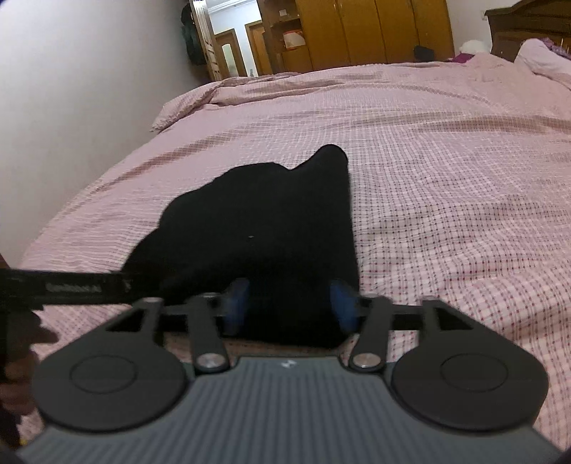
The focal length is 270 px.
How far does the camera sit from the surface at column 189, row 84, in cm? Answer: 255.6 centimeters
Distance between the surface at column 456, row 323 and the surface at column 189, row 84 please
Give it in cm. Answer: 322.3 centimeters
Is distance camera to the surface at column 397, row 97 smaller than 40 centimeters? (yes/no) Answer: no
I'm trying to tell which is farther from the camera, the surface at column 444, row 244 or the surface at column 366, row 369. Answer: the surface at column 444, row 244
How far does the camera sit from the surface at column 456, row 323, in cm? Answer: 7.1 centimeters
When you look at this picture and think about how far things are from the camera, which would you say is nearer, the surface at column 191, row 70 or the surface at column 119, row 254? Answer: the surface at column 119, row 254
